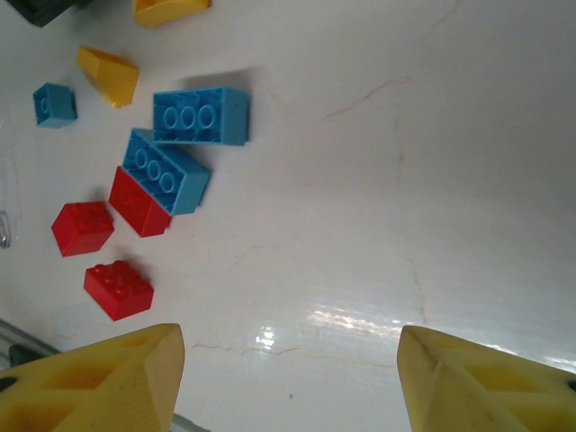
(1) Sweeping sideways from the photo's centre, which direction gets you to the edge without ever passing the small blue brick at (55, 101), right or left? Return JSON.
Solution: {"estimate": "right"}
(2) Scanning the photo bottom row first and moving up, which gets encountered later, the red lego at (83, 227) or the small blue brick at (55, 101)? Return JSON.
Solution: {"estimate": "the small blue brick"}
(3) Suppose the wrist-camera picture is spun 180 degrees. Of the red lego at (83, 227) or the small blue brick at (55, 101), which ends up closer to the image's bottom? Return JSON.
Solution: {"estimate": "the small blue brick"}
